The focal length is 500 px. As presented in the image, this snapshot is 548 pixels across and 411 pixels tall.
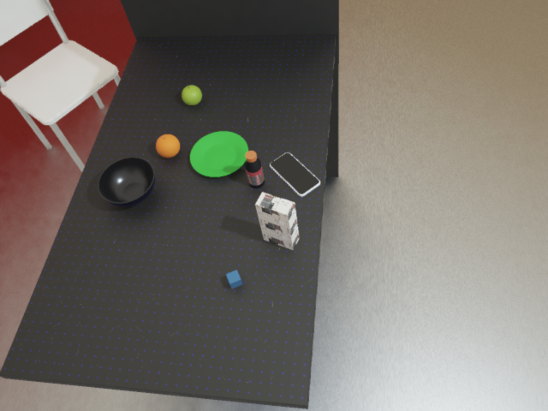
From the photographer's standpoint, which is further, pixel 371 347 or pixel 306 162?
pixel 371 347

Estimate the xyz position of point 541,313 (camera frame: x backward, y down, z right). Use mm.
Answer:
(-1969, 430, 1061)

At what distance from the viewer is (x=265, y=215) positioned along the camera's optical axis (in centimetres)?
120.1

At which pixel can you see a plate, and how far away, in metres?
[218, 153], 1.499 metres

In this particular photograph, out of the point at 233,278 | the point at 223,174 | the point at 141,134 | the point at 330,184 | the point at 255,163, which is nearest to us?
the point at 233,278

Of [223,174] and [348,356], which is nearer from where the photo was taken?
[223,174]

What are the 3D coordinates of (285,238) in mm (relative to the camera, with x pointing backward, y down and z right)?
(-1255, 83, 29)

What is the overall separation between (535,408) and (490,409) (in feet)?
0.517

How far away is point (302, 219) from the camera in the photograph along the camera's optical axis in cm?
134.2

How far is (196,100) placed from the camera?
159.9 centimetres

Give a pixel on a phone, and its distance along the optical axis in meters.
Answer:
(294, 174), 1.420 meters

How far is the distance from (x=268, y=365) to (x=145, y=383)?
0.934 ft

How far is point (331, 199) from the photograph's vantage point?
237.7 cm

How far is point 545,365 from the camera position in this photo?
6.106 feet

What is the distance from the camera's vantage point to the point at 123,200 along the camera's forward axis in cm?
143.6

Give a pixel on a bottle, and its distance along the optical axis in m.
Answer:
(253, 170), 1.348 m

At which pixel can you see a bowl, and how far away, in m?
[127, 181], 1.473 m

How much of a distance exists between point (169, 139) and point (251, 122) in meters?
0.263

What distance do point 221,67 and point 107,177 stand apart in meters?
0.574

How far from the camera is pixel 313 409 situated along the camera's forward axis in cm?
186.1

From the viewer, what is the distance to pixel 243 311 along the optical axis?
121.3 centimetres
